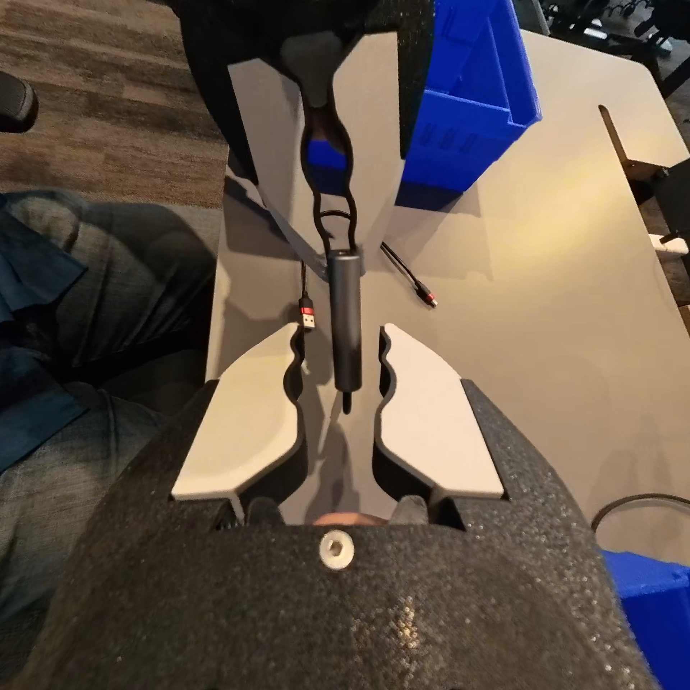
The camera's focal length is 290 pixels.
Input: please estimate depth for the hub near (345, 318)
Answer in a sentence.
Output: Along the camera's viewing axis, the hub near (345, 318) is 10.5 cm out.
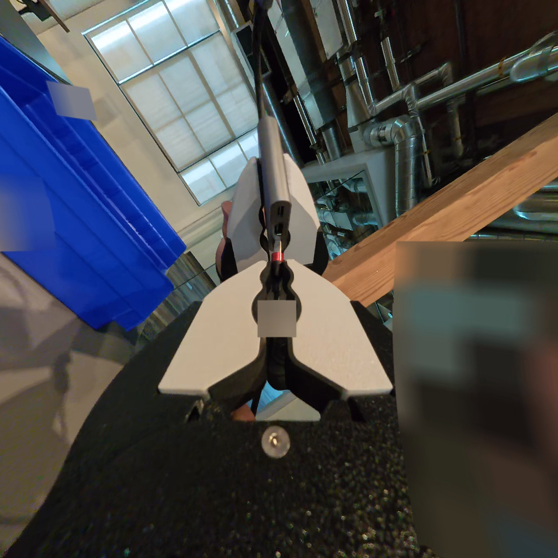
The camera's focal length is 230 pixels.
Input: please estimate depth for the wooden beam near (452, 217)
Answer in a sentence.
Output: Along the camera's viewing axis, the wooden beam near (452, 217) is 88.3 cm out.
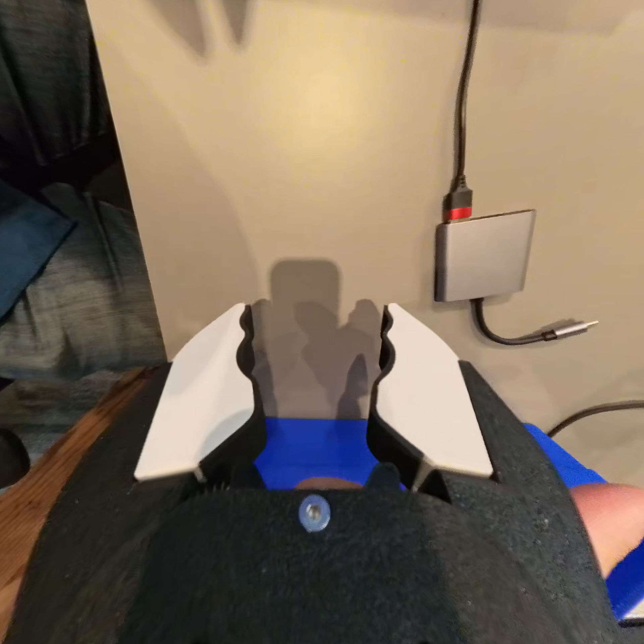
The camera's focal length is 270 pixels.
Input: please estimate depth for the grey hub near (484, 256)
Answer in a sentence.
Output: Along the camera's viewing axis, the grey hub near (484, 256) is 17.5 cm out.
